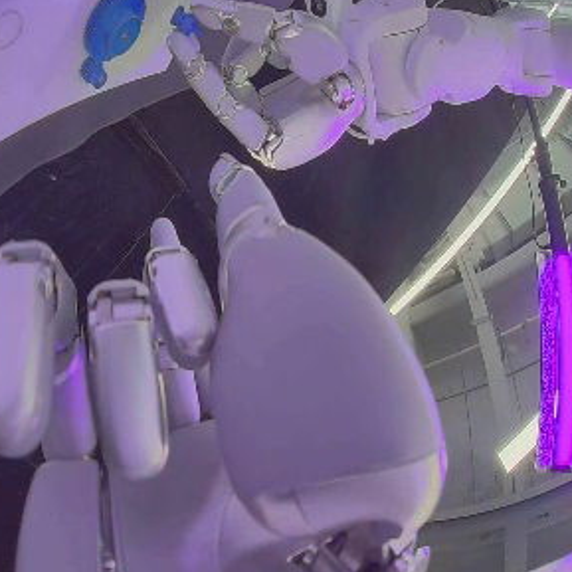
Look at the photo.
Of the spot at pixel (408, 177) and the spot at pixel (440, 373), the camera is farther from the spot at pixel (440, 373).
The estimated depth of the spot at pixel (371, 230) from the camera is 42.8 inches.
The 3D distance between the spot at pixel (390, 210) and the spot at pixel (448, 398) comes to 88.6 inches.
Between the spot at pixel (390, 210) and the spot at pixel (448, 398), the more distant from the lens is the spot at pixel (448, 398).
